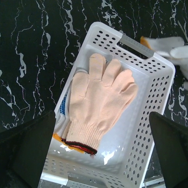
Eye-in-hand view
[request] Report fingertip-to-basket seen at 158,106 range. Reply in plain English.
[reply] Around 229 millimetres to the basket seen at 158,106.
